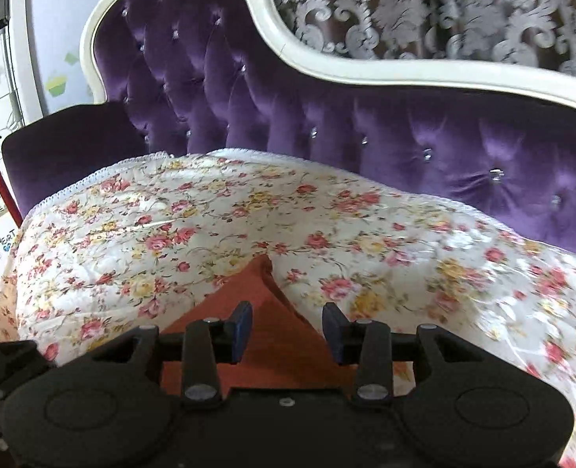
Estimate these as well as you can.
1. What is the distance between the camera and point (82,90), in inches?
The range from the camera to point (82,90) is 24.3 in.
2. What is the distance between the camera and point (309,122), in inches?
The range from the camera to point (309,122) is 18.5 in.
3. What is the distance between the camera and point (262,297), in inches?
The range from the camera to point (262,297) is 7.0 in.
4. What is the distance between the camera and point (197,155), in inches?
The range from the camera to point (197,155) is 22.3 in.
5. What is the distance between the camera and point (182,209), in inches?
The range from the camera to point (182,209) is 15.0 in.
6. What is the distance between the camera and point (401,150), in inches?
The range from the camera to point (401,150) is 14.7 in.
